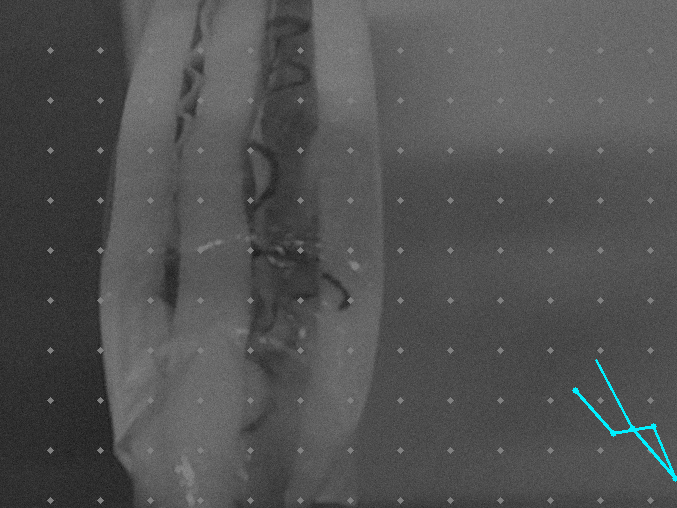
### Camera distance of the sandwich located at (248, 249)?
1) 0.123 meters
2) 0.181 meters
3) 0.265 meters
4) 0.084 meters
1)

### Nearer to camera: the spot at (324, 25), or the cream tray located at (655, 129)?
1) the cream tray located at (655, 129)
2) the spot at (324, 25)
2)

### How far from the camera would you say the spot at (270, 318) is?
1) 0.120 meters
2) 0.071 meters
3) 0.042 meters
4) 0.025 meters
1)

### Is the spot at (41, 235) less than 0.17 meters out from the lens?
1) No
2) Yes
1)

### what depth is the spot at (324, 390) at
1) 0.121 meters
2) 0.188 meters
1)

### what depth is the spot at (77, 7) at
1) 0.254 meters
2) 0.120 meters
1)

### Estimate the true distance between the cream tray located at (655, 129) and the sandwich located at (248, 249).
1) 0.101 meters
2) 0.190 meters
2)

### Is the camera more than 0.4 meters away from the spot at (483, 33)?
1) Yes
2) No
2)

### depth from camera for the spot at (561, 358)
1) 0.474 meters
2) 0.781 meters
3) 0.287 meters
3)

